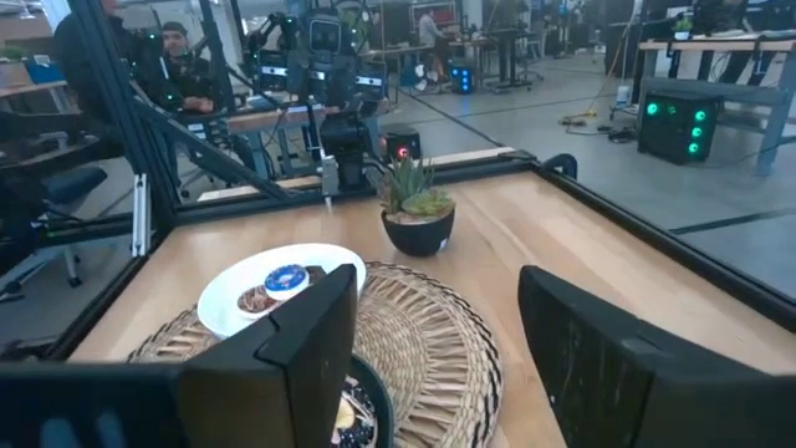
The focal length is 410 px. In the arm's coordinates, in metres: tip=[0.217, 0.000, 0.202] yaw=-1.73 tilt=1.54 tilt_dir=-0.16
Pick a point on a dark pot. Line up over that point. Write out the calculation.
Dark pot: pixel (416, 238)
Where the gripper would land: below the picture
Gap right in the picture ≈ -0.008 m
Gap up in the picture ≈ 0.398 m
Picture right, in the arm's axes = (cos(yaw), sin(yaw)) = (cos(-1.73), sin(-1.73)) = (-0.159, -0.987)
Picture up, in the arm's axes = (-sin(yaw), cos(yaw)) = (0.987, -0.159)
Move = gap right * picture right + gap up * picture up = -0.008 * (-0.159, -0.987) + 0.398 * (0.987, -0.159) = (0.394, -0.055) m
Goal = tip + move = (0.217, 0.000) + (0.394, -0.055) = (0.611, -0.055) m
Distance to move = sqrt(0.394^2 + (-0.055)^2) = 0.398 m
Lined up before the move (within 0.02 m)? 0.398 >= 0.02, so no
